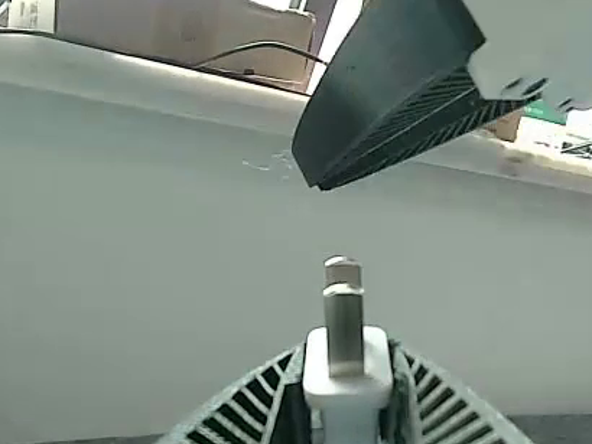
Assess if the surface at (146, 20) is at a larger distance from the camera than the two-prong plug near (345, 414). (yes/no)
=> Yes
Estimate how far the surface at (38, 110) lies from the two-prong plug near (345, 414) in the physical scene. I need it in centimeters. Round it. Leave out the unit.
=> 36
what depth is the surface at (58, 332) at
I need it in centimeters. Round it. Leave out the unit.
=> 45
I'd like the distance from the camera to the surface at (145, 240). I need it in centimeters. Round it. Leave out the unit.
=> 46
Find the depth of the surface at (67, 165). I need it in centimeters. Round it. Leave out the unit.
=> 43
I'm wondering how far the surface at (146, 20) is from the surface at (44, 185). I need it in centimeters. Round it. Leave out the unit.
=> 12
What is the direct line distance between the surface at (145, 240) and the surface at (58, 332) in centimeters? Round it. Leave out the unit.
=> 8
